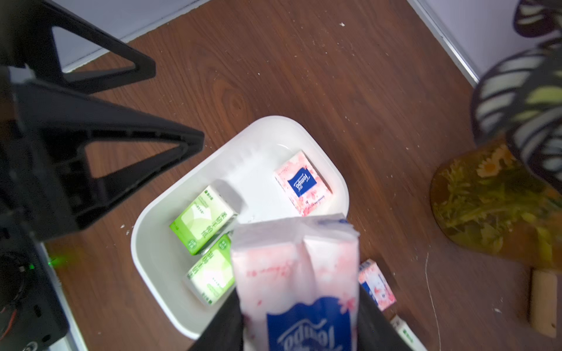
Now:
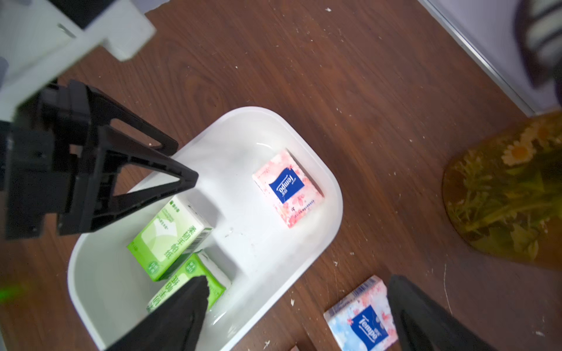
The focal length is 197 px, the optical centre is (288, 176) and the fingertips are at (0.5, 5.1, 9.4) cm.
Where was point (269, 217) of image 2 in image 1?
[286, 208]
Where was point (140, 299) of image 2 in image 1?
[180, 269]
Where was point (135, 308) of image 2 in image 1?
[177, 275]
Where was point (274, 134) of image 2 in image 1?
[292, 138]
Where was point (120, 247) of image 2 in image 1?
[163, 226]
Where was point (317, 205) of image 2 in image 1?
[327, 200]
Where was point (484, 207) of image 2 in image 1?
[462, 208]
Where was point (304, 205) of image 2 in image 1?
[316, 199]
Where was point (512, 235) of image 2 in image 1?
[481, 232]
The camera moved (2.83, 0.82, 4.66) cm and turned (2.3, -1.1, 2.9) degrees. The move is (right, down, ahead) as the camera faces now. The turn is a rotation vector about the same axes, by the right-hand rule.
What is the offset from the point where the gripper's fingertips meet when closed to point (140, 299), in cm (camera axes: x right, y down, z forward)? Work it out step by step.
Same point in image 1: (180, 269)
Lens distortion: small
Without the rotation = (180, 269) rotated by (-2.3, 1.1, -2.9) degrees = (188, 283)
Shift in x = 188 − 140 = 48 px
Pixels from centre = 188 − 288 = -100 px
Depth = (focal length × move right − pixels from centre × move ahead) ÷ shift = (197 × 2.83 − (-100) × 4.66) ÷ 48 = (557.51 − (-466)) ÷ 48 = 1023.51 ÷ 48 = 21.3 cm
Right of the camera ≈ -16.1 cm
Down from the camera ≈ 12.5 cm
From the fingertips = (right, down, depth) − fingertips = (-16.1, 12.5, 21.3) − (0.5, 5.1, 9.4) = (-16.6, 7.4, 11.9) cm
Between the fingers? no
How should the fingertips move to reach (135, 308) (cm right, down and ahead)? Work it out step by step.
Same point in image 1: (177, 275)
Lens distortion: small
Without the rotation = (177, 275) rotated by (-2.3, 1.1, -2.9) degrees = (185, 290)
Shift in x = 185 − 135 = 50 px
Pixels from centre = 185 − 288 = -103 px
Depth = (focal length × move right − pixels from centre × move ahead) ÷ shift = (197 × 2.83 − (-103) × 4.66) ÷ 50 = (557.51 − (-479.98)) ÷ 50 = 1037.49 ÷ 50 = 20.7 cm
Right of the camera ≈ -16.2 cm
Down from the camera ≈ 13.0 cm
From the fingertips = (right, down, depth) − fingertips = (-16.2, 13.0, 20.7) − (0.5, 5.1, 9.4) = (-16.7, 7.9, 11.3) cm
Between the fingers? no
